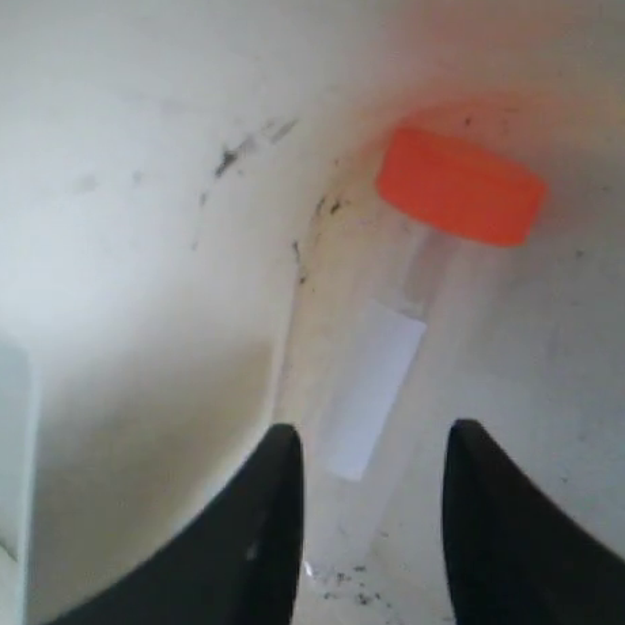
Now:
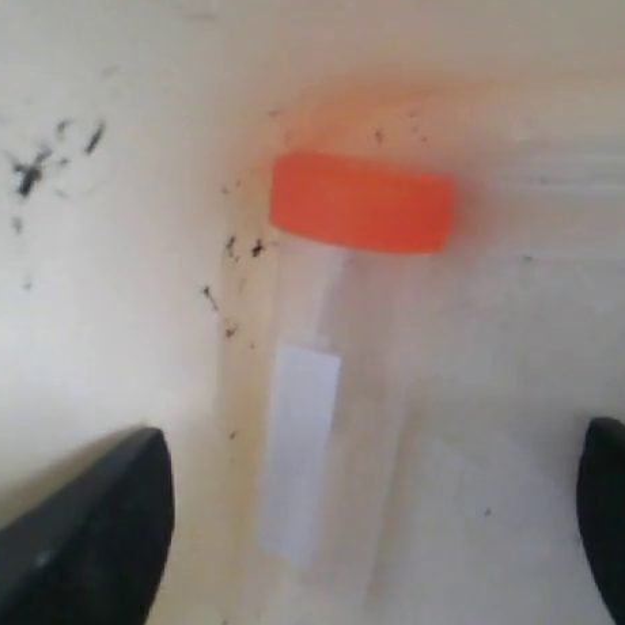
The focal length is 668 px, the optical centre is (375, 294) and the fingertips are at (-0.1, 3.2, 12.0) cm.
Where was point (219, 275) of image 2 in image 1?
[306, 231]
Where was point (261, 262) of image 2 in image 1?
[336, 220]
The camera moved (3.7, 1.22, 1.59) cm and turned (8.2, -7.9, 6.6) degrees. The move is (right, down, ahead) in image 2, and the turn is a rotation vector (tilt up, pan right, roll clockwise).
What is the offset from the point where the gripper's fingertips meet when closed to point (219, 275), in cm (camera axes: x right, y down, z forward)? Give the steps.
In image 1: (306, 231)
Lens distortion: small
Corrected for the turn = (306, 231) rotated by (-8.2, 7.9, -6.6) degrees = (397, 330)
Disparity in x = 397 - 219 = 178 px
Pixels from centre = 397 - 375 = 22 px
Depth = (focal length × move right - pixels from centre × move ahead) / disparity = (668 × 3.7 - 22 × 1.59) / 178 = (2471.6 - 34.98) / 178 = 2436.62 / 178 = 13.7 cm
Right of the camera = (x - centre x) × depth / focal length = (219 - 375) × 13.7 / 668 = -3.2 cm
Down from the camera = (y - centre y) × depth / focal length = (275 - 294) × 13.7 / 668 = -0.4 cm
Offset = (right, down, depth) - fingertips = (-3.2, -0.4, 13.7) - (-0.1, 3.2, 12.0) = (-3.1, -3.6, 1.7) cm
If I closed now, would that point be between the fingertips? no
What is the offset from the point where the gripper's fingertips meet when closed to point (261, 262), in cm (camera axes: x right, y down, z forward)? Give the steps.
In image 1: (336, 220)
Lens distortion: small
Corrected for the turn = (336, 220) rotated by (-8.2, 7.9, -6.6) degrees = (425, 315)
Disparity in x = 425 - 261 = 164 px
Pixels from centre = 425 - 375 = 50 px
Depth = (focal length × move right - pixels from centre × move ahead) / disparity = (668 × 3.7 - 50 × 1.59) / 164 = (2471.6 - 79.5) / 164 = 2392.1 / 164 = 14.6 cm
Right of the camera = (x - centre x) × depth / focal length = (261 - 375) × 14.6 / 668 = -2.5 cm
Down from the camera = (y - centre y) × depth / focal length = (262 - 294) × 14.6 / 668 = -0.7 cm
Offset = (right, down, depth) - fingertips = (-2.5, -0.7, 14.6) - (-0.1, 3.2, 12.0) = (-2.4, -3.9, 2.6) cm
If I closed now, would that point be between the fingertips? no
